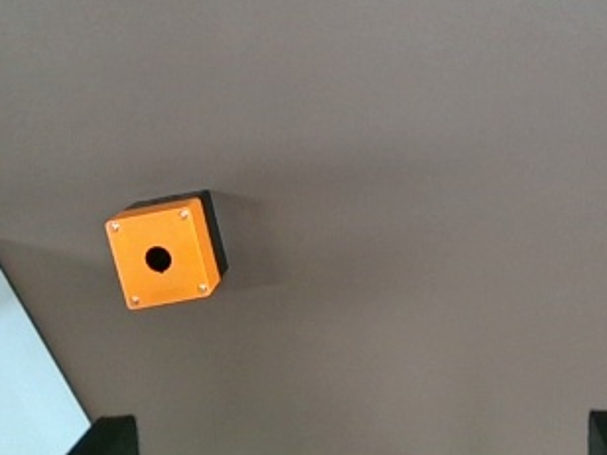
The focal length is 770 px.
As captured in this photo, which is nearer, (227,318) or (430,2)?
(430,2)

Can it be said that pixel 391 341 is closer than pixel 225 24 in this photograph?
No

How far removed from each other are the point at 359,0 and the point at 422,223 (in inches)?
7.95

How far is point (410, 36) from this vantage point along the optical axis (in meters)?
0.630

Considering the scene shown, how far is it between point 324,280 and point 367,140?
13.5 centimetres

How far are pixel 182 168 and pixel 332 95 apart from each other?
0.148 meters

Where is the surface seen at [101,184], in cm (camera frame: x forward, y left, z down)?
(70.7, 17.6, -4.0)

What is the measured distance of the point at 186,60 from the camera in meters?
0.665

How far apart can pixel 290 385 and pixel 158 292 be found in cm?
16.2

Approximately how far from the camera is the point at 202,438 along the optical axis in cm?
76.5

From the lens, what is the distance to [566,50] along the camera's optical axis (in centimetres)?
61.3

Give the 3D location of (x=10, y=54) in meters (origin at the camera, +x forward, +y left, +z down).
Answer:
(0.686, 0.250, -0.151)

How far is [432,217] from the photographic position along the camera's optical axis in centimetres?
67.2

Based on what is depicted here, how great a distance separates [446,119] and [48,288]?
0.394m

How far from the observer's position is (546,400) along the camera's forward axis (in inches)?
27.78

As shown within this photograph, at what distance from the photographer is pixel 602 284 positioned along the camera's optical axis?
667 millimetres

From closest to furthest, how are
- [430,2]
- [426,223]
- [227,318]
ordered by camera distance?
[430,2] → [426,223] → [227,318]

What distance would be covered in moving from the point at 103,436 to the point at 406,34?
0.535 metres

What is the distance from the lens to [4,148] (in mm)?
711

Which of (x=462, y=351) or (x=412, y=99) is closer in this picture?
(x=412, y=99)

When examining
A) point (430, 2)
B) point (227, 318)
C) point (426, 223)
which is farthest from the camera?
point (227, 318)

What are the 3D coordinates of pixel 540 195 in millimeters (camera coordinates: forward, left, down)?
(652, -209, -27)

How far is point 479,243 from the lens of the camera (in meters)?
0.673
